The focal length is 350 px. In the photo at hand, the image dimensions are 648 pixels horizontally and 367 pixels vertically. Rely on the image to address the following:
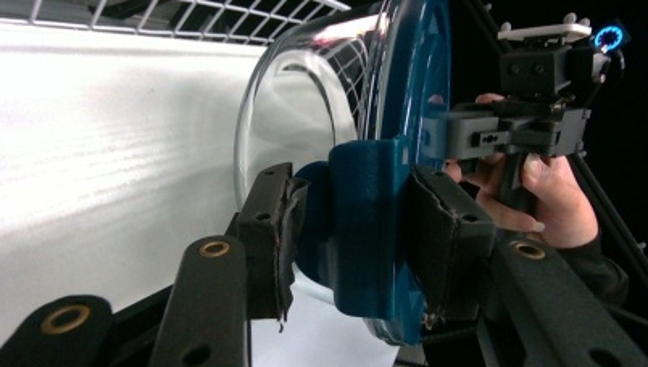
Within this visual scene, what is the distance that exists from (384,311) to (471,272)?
1.42 inches

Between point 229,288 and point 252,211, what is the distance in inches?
0.92

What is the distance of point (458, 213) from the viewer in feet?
0.25

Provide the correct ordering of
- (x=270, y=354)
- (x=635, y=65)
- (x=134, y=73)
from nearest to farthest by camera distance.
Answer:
(x=134, y=73) < (x=270, y=354) < (x=635, y=65)

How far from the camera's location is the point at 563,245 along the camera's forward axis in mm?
283

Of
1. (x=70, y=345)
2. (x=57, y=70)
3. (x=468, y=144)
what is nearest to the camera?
(x=70, y=345)

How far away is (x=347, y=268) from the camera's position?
0.10m

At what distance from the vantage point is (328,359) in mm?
436

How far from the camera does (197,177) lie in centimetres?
18.7

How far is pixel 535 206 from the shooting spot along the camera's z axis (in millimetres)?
269

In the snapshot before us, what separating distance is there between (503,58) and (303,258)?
226 mm

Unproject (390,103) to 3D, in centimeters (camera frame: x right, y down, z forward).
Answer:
(2.1, -2.5, 10.8)

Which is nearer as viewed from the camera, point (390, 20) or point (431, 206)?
point (431, 206)

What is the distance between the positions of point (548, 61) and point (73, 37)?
0.891 feet

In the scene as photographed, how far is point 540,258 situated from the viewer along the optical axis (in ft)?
0.22

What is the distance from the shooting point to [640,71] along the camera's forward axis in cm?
87.9

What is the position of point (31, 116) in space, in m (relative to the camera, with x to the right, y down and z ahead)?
(-0.106, -0.024, 0.124)

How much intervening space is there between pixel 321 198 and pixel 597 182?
3.823 feet

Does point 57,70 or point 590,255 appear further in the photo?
point 590,255

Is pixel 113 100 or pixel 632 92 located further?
pixel 632 92

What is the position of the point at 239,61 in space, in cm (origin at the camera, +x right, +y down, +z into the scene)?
(-5.9, -8.6, 24.4)

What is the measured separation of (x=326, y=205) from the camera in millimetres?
108

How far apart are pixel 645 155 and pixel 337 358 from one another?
1.00 m
